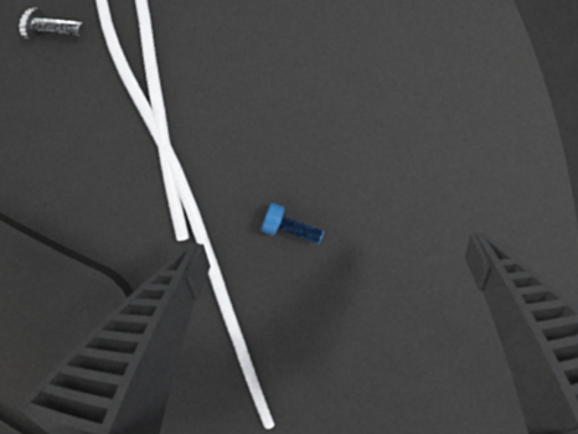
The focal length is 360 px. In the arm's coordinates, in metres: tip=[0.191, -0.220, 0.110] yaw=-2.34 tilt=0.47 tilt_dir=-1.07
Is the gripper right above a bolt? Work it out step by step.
Bolt: pixel (288, 225)
Going straight down, the gripper lands at: (320, 227)
Gap right in the picture ≈ -0.016 m
Gap up in the picture ≈ 0.004 m
Picture right, in the arm's axes = (cos(yaw), sin(yaw)) = (cos(-2.34), sin(-2.34)) = (-0.696, -0.718)
Picture up, in the arm's axes = (-sin(yaw), cos(yaw)) = (0.718, -0.696)
Move = gap right × picture right + gap up × picture up = -0.016 × (-0.696, -0.718) + 0.004 × (0.718, -0.696) = (0.014, 0.009) m
New position = tip + move = (0.191, -0.220) + (0.014, 0.009) = (0.205, -0.211) m
Length of the move = √(0.014² + 0.009²) = 0.017 m
Lined up (within 0.02 m)? 0.017 < 0.02, so yes
